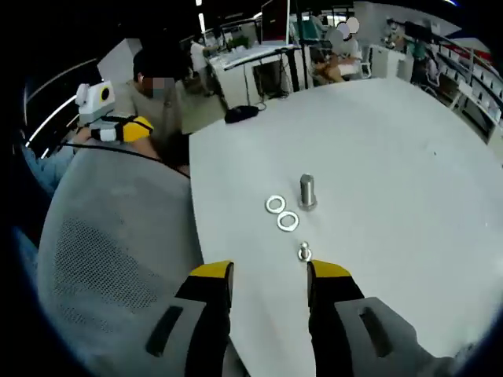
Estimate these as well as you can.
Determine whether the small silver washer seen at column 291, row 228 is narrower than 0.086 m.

yes

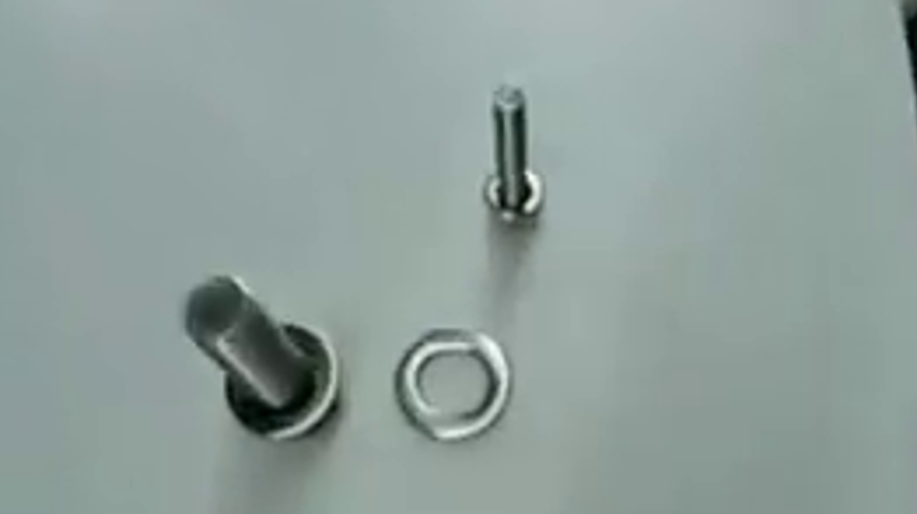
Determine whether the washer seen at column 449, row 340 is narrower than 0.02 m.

no

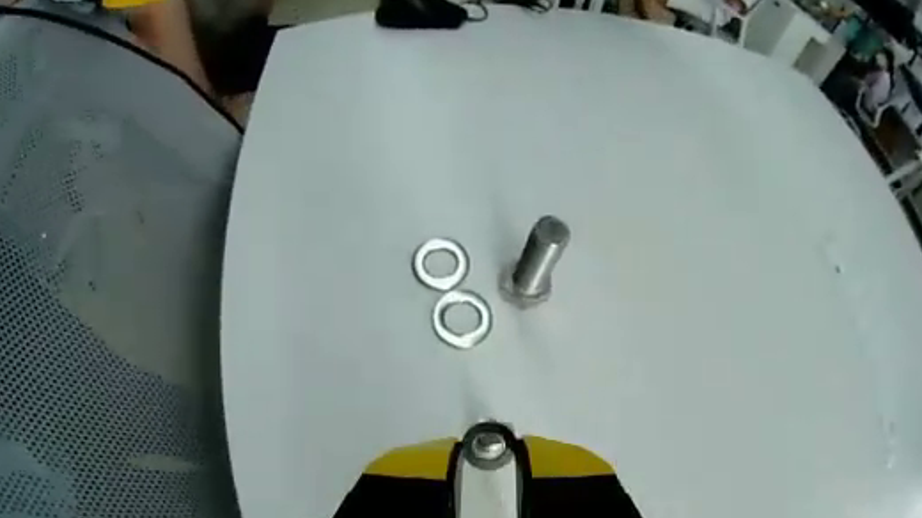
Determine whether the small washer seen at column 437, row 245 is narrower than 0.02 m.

no

